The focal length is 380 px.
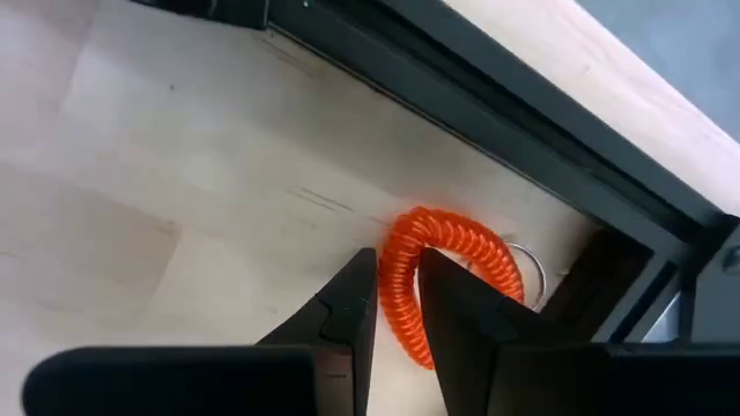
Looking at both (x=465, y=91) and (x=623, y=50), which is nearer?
(x=465, y=91)

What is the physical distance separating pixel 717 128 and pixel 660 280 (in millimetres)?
59

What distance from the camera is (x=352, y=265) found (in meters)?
0.093

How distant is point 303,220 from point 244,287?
26 mm

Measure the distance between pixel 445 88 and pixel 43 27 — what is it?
0.279 ft

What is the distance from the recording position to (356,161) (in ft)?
0.334

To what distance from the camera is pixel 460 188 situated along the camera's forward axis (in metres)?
0.112

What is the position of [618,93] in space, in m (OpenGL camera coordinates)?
(0.078, 0.035, -0.115)

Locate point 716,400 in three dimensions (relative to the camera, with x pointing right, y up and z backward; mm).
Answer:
(33, -19, -35)

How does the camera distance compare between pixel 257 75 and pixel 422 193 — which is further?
pixel 422 193

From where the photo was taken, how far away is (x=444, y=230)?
11.0 cm

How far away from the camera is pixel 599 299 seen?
12.1 centimetres

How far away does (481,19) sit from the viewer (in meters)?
0.098

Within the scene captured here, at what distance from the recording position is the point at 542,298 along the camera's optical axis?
5.25 inches

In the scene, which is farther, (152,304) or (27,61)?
(152,304)

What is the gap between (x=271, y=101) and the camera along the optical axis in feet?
0.301

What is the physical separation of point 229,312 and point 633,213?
118 millimetres
